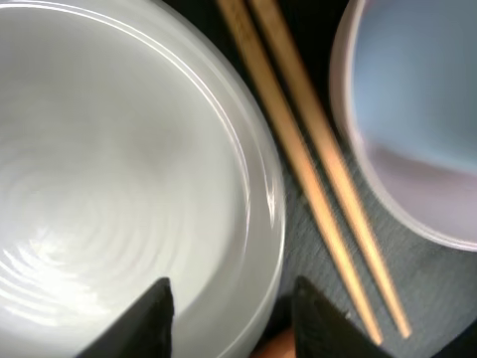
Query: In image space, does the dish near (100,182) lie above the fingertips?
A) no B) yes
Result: B) yes
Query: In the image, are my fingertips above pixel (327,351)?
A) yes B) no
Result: A) yes
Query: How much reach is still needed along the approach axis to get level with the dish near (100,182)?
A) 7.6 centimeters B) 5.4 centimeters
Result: B) 5.4 centimeters
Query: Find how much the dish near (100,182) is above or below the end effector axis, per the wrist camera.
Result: up by 1.0 centimeters
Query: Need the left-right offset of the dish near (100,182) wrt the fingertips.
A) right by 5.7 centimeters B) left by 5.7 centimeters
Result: B) left by 5.7 centimeters
